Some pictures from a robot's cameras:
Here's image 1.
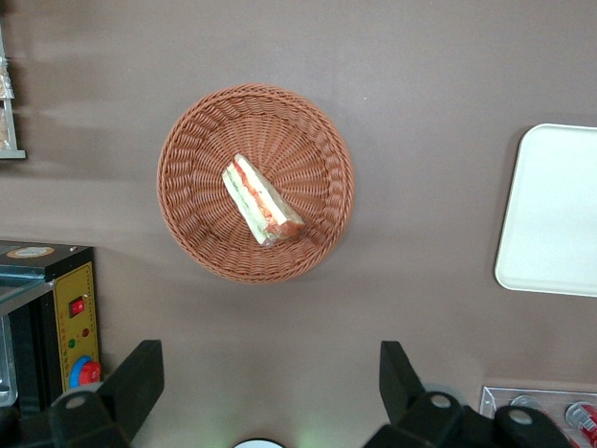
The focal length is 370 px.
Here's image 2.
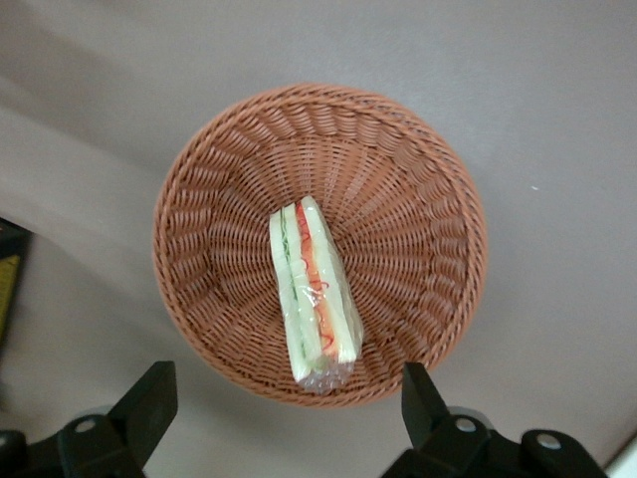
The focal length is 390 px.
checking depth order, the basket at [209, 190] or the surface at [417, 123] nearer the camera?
surface at [417, 123]
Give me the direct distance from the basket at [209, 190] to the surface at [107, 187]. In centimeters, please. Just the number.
12
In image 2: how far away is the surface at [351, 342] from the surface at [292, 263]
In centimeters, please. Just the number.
8
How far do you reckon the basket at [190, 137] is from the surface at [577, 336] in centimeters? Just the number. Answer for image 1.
72
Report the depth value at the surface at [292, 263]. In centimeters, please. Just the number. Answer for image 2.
32
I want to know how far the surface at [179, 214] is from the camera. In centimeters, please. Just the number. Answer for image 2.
35
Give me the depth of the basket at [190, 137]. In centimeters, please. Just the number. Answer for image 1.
56
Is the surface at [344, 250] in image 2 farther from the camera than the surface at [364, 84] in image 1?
No.
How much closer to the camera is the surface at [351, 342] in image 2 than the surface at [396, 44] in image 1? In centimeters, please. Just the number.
26
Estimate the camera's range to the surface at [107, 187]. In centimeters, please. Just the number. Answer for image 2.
39
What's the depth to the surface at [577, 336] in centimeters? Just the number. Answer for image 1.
62
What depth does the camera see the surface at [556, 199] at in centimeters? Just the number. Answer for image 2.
36
